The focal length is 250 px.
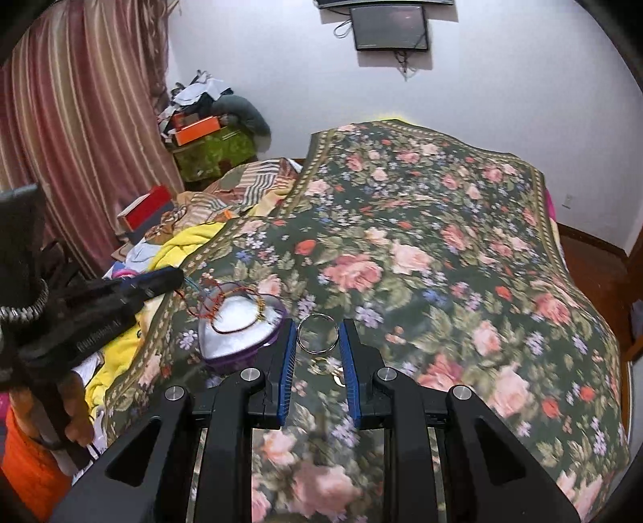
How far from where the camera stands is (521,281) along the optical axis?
0.833ft

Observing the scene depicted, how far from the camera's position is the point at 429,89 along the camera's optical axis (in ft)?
3.23

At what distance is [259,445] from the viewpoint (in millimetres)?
172

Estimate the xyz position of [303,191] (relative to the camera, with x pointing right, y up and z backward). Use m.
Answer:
(-0.023, 0.177, -0.571)

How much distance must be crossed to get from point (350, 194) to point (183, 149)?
4.465 feet

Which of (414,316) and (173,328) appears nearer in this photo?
(414,316)

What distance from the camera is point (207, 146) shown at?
1.30 metres

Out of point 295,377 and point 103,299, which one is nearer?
point 103,299

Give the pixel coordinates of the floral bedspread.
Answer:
[422, 249]

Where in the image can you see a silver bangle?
(318, 336)

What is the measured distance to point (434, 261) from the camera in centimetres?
28.0

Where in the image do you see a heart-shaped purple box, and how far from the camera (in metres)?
(237, 336), 0.237 metres

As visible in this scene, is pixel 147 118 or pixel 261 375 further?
pixel 147 118

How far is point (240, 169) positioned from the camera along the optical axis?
1118mm

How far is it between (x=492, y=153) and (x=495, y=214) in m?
0.27

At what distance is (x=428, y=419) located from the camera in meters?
0.06

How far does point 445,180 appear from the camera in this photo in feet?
1.75

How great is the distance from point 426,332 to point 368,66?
1440 millimetres

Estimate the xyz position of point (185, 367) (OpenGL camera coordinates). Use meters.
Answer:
(-0.140, -0.111, -0.230)

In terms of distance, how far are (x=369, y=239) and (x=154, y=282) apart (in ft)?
0.82
